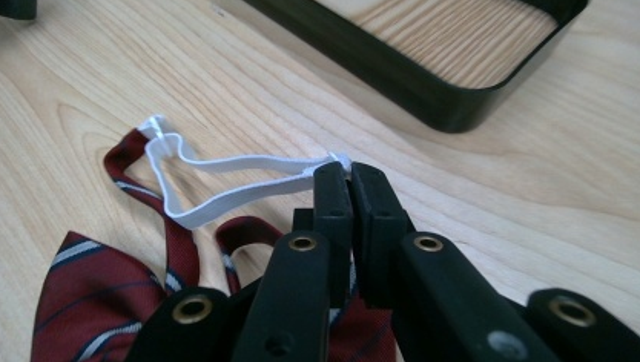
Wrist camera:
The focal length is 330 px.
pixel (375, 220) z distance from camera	7.6 centimetres
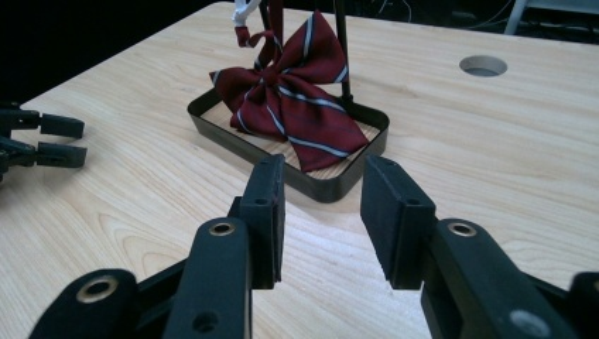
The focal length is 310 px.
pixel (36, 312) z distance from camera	22.4 centimetres
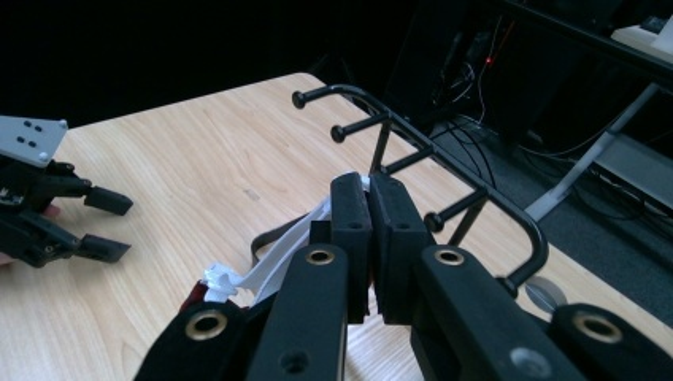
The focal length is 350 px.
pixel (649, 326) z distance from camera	39.0 centimetres
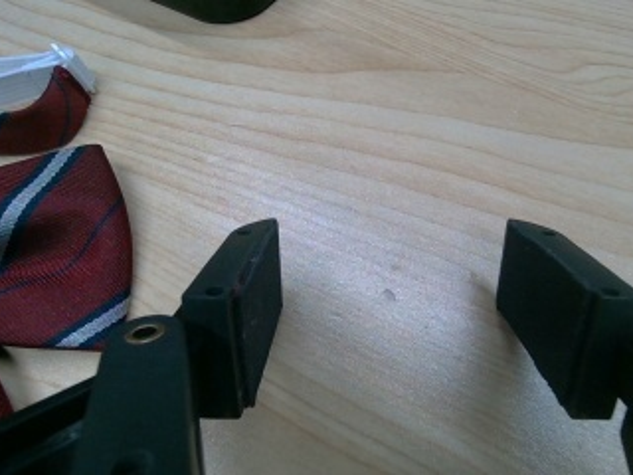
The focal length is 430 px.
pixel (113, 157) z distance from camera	13.7 centimetres
